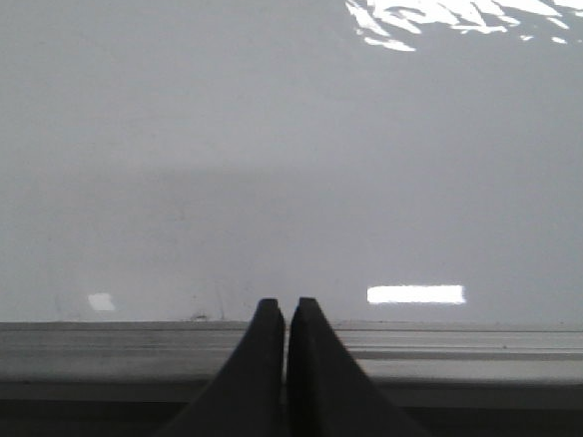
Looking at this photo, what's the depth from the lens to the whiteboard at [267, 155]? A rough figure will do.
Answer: 7 in
